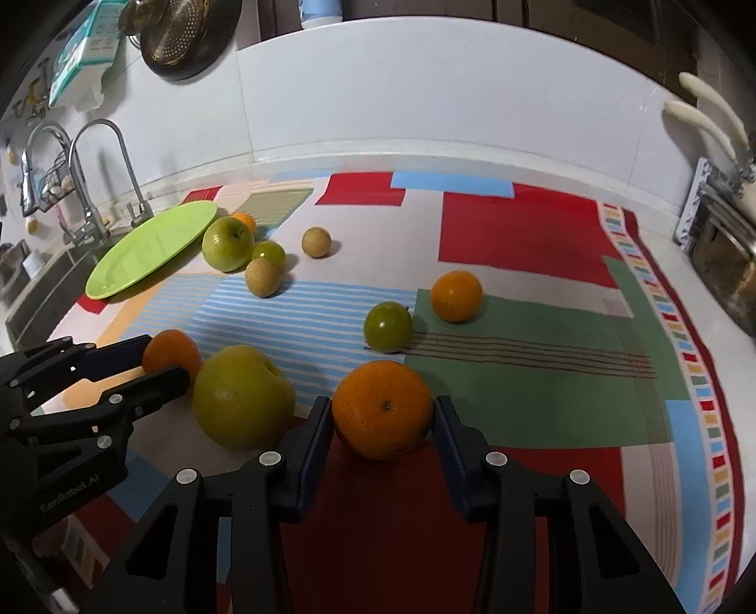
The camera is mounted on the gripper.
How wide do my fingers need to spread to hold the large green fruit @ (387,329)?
Something like 2.7 cm.
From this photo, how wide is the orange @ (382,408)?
Approximately 3.8 cm.
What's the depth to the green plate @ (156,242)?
Looks like 30.6 cm.
